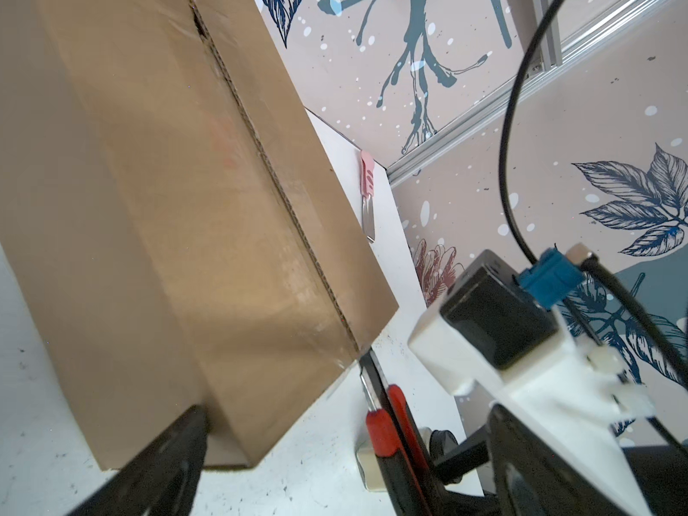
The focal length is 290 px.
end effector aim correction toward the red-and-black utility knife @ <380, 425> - right by 19 mm, then down by 48 mm
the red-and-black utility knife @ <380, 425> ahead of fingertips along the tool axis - 30 mm
